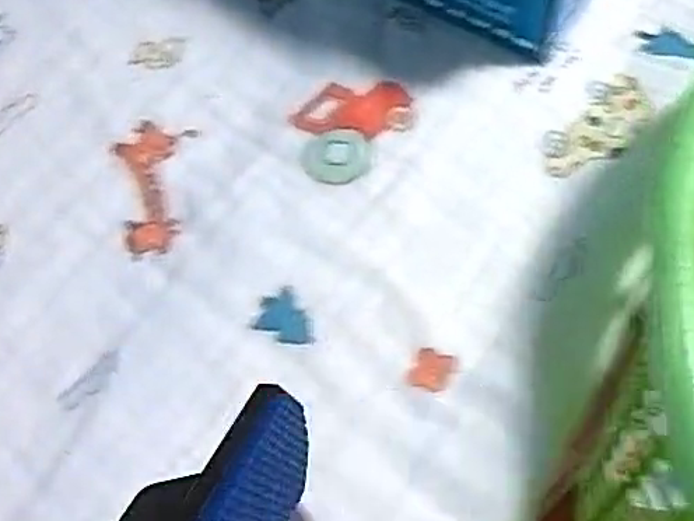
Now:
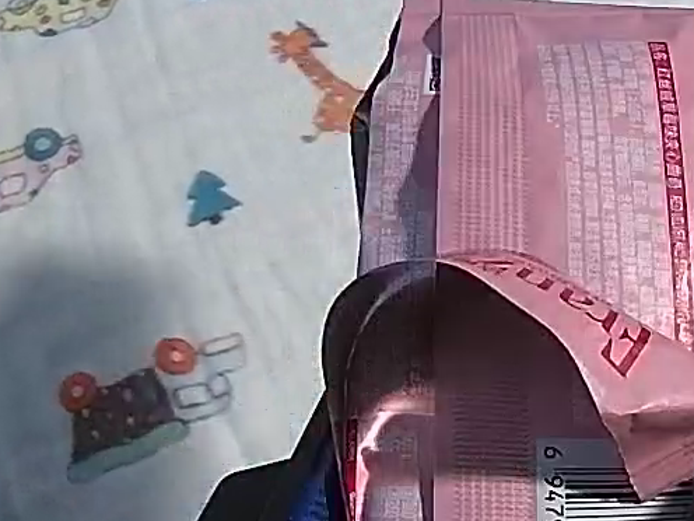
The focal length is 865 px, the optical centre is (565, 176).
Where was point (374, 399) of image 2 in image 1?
moved
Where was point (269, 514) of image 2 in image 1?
on the gripper
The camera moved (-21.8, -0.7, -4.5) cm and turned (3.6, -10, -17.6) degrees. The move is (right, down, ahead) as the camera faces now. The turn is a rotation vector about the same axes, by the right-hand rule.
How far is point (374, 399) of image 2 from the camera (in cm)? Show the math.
In image 1: it moved, so can't triangulate
Estimated depth: about 10.6 cm
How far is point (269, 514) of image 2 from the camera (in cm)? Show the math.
In image 1: it moves with the camera, so can't triangulate
Estimated depth: about 8.6 cm
